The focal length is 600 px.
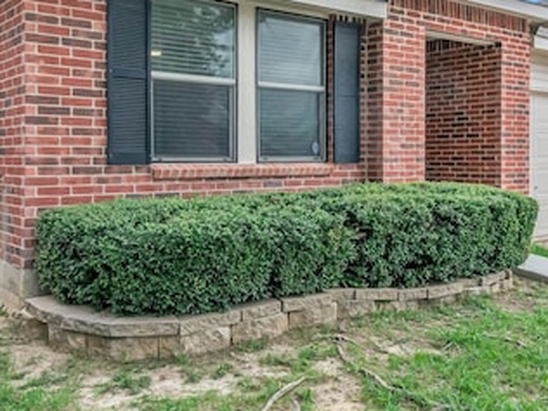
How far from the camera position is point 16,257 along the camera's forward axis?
16.3 ft

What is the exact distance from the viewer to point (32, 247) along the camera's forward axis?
4838mm

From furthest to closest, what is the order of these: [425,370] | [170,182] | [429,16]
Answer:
1. [429,16]
2. [170,182]
3. [425,370]

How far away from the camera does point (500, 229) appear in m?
5.59

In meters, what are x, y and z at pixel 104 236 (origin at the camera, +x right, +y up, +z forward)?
(-1.06, -0.19, 4.00)

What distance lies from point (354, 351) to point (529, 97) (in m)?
5.14

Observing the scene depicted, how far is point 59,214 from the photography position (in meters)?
4.51

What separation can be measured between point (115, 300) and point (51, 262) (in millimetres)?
710

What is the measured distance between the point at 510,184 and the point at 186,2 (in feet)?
14.9

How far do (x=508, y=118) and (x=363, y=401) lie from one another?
16.6 feet

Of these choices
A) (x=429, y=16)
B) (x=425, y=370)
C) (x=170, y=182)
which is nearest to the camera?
(x=425, y=370)

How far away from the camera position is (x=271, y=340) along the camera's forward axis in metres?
4.38

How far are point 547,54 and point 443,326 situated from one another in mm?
5367

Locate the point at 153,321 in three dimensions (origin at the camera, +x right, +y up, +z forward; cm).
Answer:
(-76, -73, 405)

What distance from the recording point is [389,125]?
635cm

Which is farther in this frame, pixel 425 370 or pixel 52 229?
pixel 52 229

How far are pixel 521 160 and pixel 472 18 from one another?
1969 millimetres

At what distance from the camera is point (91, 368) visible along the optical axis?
3987 millimetres

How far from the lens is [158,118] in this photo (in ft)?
17.5

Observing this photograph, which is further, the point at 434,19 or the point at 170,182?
the point at 434,19

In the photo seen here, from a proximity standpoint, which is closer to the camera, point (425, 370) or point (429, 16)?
point (425, 370)

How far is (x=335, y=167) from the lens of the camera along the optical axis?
250 inches

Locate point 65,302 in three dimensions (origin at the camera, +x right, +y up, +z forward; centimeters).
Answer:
(-145, -67, 450)
